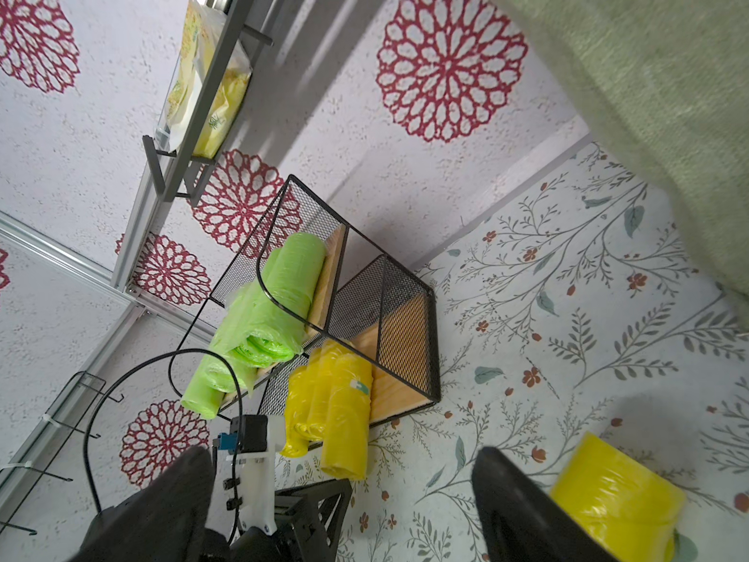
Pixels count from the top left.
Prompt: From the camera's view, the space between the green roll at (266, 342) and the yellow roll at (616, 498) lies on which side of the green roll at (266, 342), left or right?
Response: right

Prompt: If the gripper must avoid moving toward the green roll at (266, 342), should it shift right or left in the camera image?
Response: right

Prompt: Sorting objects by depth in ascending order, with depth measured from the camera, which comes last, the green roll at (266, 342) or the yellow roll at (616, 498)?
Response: the green roll

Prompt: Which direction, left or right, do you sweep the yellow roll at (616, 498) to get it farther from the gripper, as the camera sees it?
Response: right

